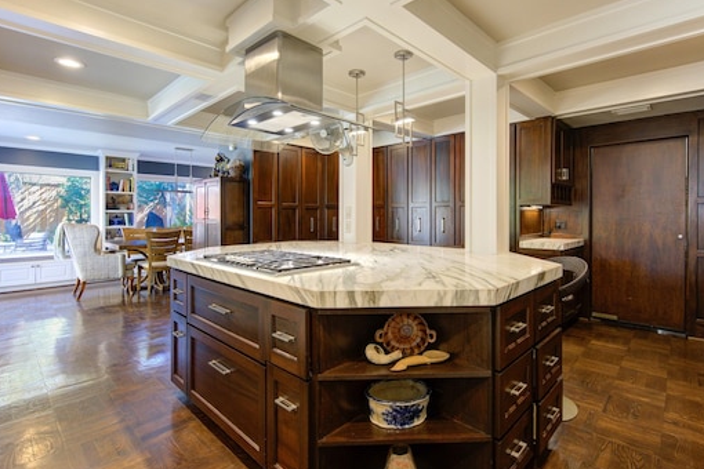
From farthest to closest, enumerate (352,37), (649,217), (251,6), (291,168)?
(291,168), (649,217), (352,37), (251,6)

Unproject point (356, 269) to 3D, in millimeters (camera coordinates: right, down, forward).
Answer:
(30, 175, 1833)

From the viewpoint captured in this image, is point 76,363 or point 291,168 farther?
point 291,168

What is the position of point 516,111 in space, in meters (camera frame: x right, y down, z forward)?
(1.75, -1.31, 3.67)

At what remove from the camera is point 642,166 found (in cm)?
384

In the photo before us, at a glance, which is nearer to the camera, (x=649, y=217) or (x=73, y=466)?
(x=73, y=466)

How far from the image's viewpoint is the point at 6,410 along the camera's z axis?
7.67ft

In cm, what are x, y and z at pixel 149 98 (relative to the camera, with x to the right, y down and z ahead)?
(-228, -155, 411)

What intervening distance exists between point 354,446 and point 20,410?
2.23 metres

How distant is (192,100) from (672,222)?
512 cm

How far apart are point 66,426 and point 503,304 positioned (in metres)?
2.46

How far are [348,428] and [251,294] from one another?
685mm

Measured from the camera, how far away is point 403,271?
5.76 ft

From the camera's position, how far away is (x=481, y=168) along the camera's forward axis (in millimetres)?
2803

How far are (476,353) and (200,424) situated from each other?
168cm

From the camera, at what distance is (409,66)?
3101mm

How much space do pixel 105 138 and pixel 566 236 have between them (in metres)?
6.76

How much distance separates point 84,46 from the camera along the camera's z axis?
239 cm

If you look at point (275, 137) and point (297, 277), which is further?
point (275, 137)

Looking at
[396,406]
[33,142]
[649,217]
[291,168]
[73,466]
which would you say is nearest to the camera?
[396,406]

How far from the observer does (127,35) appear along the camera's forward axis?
237 centimetres

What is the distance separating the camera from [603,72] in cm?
313

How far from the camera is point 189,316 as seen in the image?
2.18m
